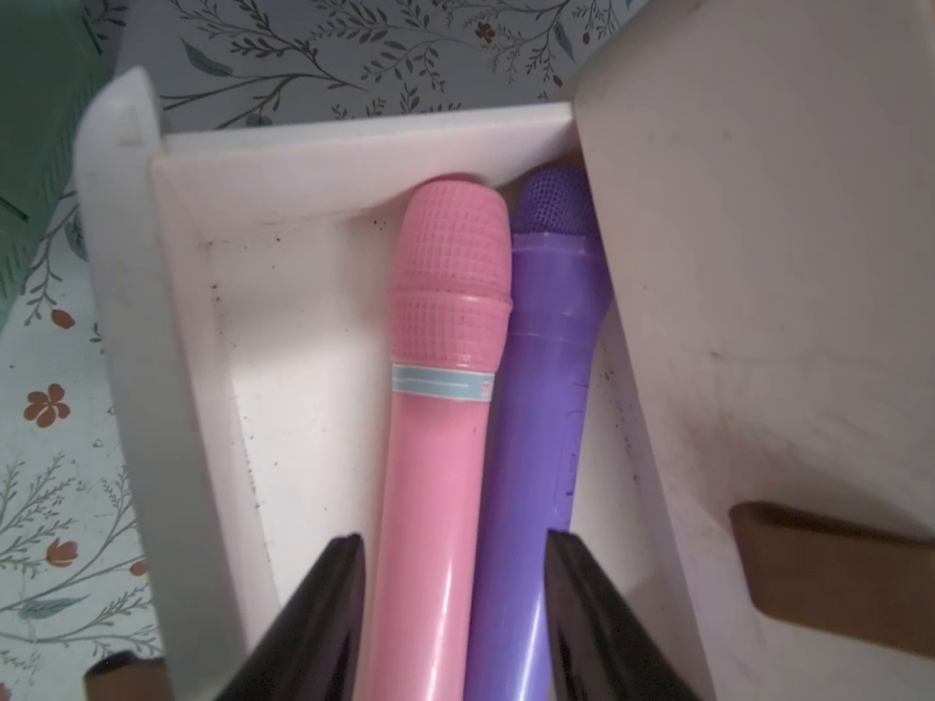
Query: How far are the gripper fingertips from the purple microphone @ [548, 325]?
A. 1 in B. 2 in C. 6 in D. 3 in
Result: D
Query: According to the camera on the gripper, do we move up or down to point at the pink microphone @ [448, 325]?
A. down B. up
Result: B
